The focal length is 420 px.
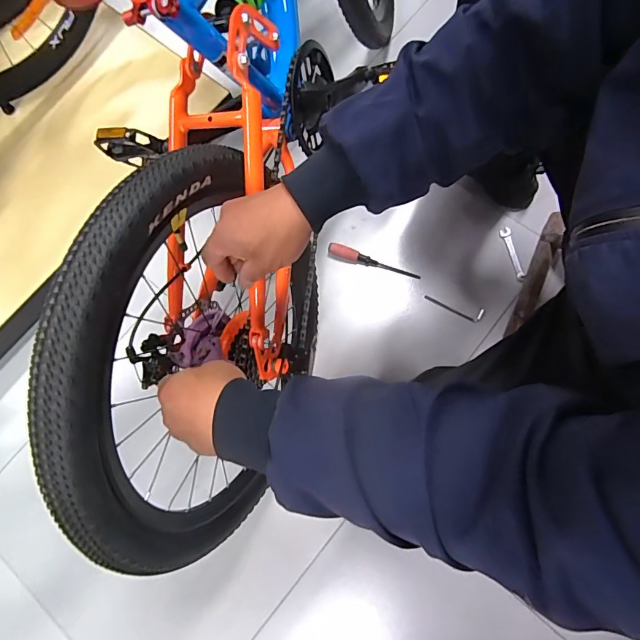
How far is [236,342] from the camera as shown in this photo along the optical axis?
0.555 metres

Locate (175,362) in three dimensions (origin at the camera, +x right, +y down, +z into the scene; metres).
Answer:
(-0.189, 0.056, 0.550)

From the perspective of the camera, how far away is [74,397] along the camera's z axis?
1.152 feet

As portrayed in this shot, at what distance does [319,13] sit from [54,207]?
80.5cm

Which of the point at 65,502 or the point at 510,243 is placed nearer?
the point at 65,502

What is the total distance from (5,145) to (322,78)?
2.538 feet

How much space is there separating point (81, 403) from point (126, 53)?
2.937 feet

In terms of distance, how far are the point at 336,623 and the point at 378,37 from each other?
1.243 meters

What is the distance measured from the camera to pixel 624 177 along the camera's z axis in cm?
25.8

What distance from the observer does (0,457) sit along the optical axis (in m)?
0.903

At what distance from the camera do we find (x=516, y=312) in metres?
0.826

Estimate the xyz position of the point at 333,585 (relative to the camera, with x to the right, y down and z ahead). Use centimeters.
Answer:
(2.8, 56.4, 89.1)

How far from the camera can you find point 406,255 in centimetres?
89.0

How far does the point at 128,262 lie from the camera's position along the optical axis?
1.304ft

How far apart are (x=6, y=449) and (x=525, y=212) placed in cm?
122.8

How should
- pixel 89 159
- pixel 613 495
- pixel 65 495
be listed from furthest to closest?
pixel 89 159, pixel 65 495, pixel 613 495

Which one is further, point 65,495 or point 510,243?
point 510,243

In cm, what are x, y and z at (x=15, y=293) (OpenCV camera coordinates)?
(-59.9, -5.1, 82.7)

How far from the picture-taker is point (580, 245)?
0.281m

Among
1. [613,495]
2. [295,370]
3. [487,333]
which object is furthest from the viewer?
[487,333]

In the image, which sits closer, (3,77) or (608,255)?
(608,255)

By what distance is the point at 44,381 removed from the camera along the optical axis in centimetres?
34.1

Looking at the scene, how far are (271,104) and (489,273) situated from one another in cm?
53.9
